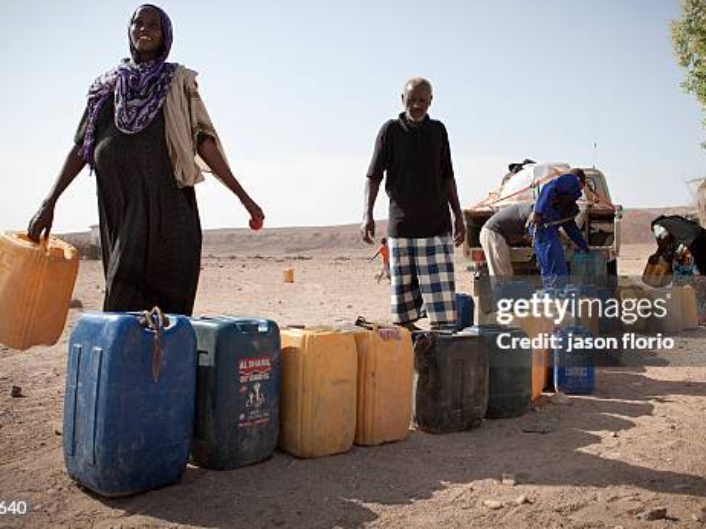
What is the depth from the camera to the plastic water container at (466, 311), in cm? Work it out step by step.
Edge pixels: (461, 293), (461, 330)
Real size across the line of sight ≈ 35.5 cm
Apparent size = 330 - 293 = 37 px
Focal length ≈ 660 px
Depth = focal length * real size / apparent size = 660 * 35.5 / 37 = 633.2 cm
